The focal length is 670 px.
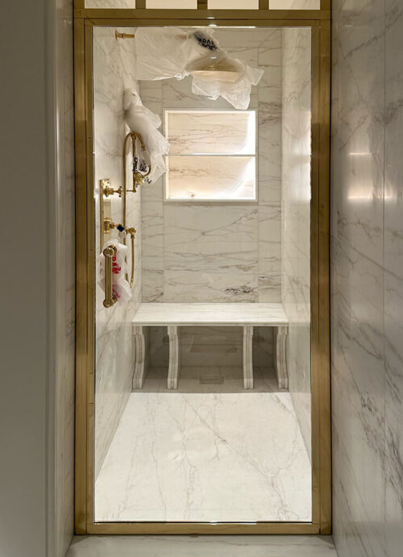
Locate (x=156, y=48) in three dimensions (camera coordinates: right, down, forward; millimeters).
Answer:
(-173, -891, 2625)

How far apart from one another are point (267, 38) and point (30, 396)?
161 cm

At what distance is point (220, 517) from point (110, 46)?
1.93 metres

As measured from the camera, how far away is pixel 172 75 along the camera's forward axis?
2.60 m

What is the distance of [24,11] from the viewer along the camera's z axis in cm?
229

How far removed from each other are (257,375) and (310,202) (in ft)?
2.37

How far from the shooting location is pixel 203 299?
267 centimetres

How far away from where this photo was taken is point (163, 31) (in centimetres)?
262

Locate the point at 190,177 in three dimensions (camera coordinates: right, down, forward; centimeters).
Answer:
(-4, -40, 264)

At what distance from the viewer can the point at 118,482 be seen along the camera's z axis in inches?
109

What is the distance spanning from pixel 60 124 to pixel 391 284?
1.34m

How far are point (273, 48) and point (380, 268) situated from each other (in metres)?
1.20

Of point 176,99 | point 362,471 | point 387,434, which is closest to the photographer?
point 387,434

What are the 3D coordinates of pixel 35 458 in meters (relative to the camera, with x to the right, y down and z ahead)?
(-0.59, 0.63, 2.37)

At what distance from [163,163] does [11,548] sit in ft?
5.01

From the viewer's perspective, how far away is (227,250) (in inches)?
106

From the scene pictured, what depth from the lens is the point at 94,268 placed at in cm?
268

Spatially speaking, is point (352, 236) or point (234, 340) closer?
point (352, 236)

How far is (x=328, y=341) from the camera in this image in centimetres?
266

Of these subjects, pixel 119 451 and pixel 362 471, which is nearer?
pixel 362 471

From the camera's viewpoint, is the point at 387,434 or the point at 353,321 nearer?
the point at 387,434

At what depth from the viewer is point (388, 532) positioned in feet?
5.60

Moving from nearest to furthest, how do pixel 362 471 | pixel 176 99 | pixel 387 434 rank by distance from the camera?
pixel 387 434 → pixel 362 471 → pixel 176 99
